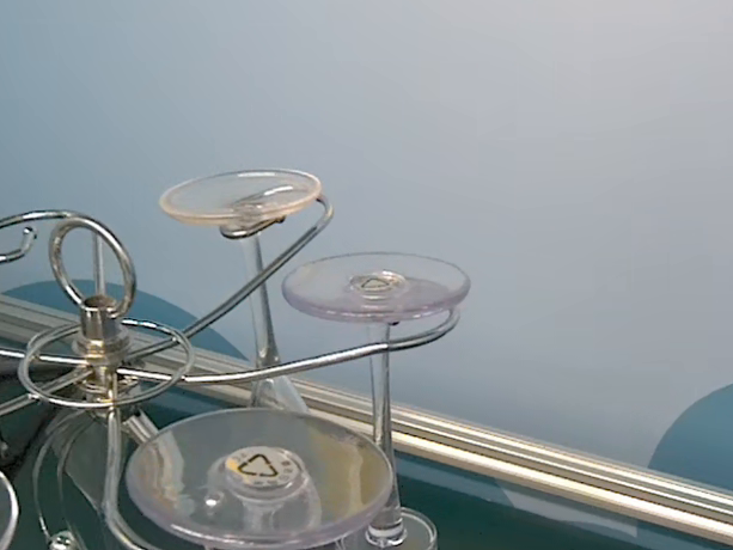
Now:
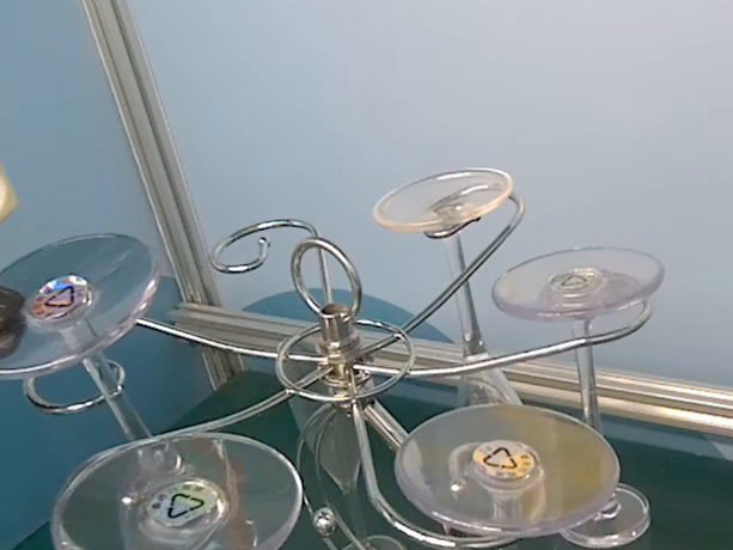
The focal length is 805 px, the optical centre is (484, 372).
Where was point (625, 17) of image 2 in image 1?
[458, 56]
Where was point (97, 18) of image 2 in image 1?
out of view
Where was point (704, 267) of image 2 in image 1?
[510, 315]
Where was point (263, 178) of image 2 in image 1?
[46, 150]
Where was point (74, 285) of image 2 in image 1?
moved
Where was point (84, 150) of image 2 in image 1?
out of view
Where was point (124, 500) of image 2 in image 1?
out of view
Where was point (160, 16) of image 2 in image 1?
out of view
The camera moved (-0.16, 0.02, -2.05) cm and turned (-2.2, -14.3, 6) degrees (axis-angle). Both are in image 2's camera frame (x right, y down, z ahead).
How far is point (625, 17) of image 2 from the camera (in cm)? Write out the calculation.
In image 1: (458, 56)
Lens distortion: small, but non-square pixels can throw off triangulation
Depth by eye ≈ 62.5 cm
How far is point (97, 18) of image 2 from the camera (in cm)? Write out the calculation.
In image 1: out of view, so can't triangulate
Depth by eye ≈ 87.1 cm
